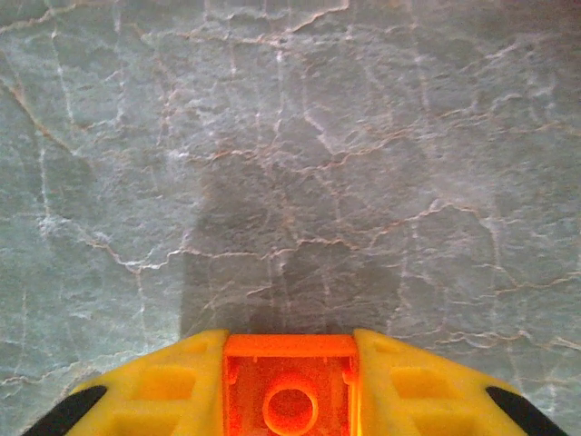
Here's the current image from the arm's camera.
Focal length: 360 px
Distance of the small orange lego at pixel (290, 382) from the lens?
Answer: 8.4 cm
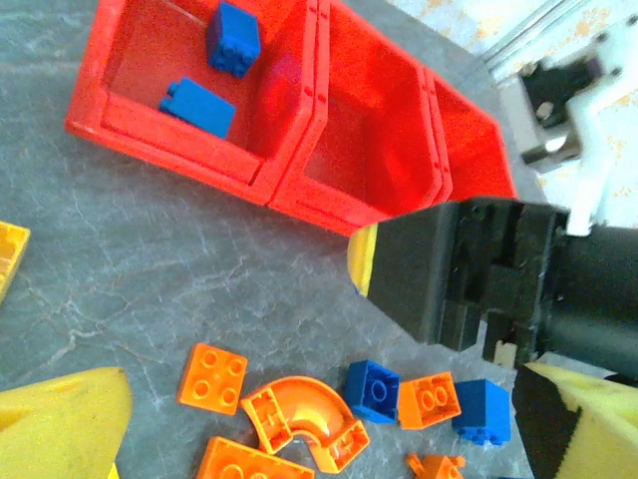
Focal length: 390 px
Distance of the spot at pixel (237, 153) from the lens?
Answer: 23.9 cm
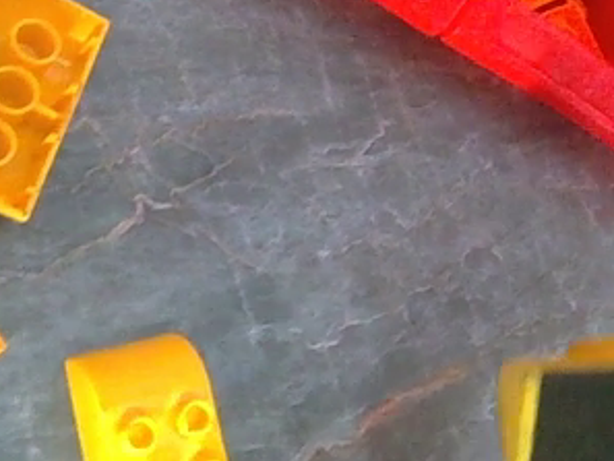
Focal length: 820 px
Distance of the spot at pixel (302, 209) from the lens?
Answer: 28.2 cm
